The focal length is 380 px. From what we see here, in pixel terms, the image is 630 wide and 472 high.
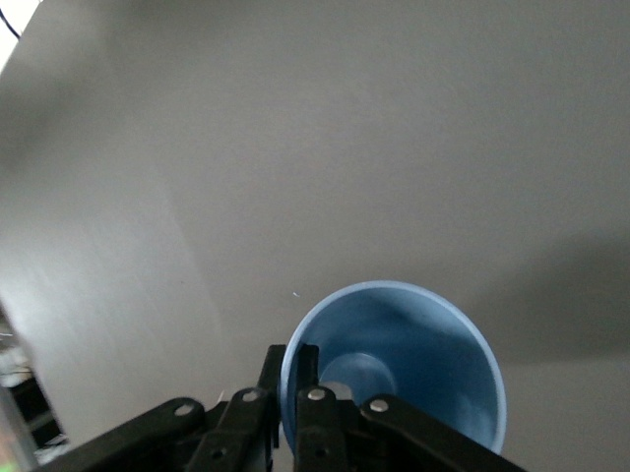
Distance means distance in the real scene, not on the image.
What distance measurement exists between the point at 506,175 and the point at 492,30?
0.321 ft

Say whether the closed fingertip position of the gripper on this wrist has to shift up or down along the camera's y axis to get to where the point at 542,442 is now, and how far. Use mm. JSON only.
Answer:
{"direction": "down", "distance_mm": 106}

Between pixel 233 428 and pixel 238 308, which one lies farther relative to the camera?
pixel 238 308

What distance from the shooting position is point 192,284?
0.50 meters

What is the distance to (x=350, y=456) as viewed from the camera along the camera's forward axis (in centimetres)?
10.8

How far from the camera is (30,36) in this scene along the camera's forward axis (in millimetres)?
551

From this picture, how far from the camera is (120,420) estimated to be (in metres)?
0.75

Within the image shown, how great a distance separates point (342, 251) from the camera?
367mm

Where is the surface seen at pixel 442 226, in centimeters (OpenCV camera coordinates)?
(10.1, -1.1, 30.9)

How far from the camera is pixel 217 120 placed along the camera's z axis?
405 millimetres

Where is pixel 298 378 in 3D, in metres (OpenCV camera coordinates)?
(-0.007, 0.049, 0.136)

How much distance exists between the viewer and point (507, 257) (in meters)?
0.29

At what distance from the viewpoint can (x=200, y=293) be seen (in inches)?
19.76

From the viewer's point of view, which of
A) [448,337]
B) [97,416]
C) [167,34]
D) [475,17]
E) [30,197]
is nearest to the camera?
[448,337]

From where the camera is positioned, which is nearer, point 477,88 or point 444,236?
point 477,88

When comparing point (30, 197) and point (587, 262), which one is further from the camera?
point (30, 197)

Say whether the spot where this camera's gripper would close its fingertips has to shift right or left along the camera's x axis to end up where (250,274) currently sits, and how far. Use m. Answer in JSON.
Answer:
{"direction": "left", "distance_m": 0.068}

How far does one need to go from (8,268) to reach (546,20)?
1.06 meters

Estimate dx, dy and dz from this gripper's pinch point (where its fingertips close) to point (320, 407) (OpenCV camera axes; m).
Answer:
(0.011, -0.012, -0.051)

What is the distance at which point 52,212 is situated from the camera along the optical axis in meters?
0.66

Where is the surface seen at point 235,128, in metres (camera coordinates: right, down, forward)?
(-0.085, -0.116, 0.394)

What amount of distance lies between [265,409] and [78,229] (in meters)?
0.65

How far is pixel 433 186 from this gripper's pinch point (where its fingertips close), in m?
0.20

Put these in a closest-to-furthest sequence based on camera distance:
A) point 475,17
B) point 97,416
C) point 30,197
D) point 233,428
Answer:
point 233,428
point 475,17
point 30,197
point 97,416

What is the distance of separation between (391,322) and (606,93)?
7.79 inches

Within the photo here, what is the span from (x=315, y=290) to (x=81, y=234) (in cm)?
45.8

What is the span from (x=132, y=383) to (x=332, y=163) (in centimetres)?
57.9
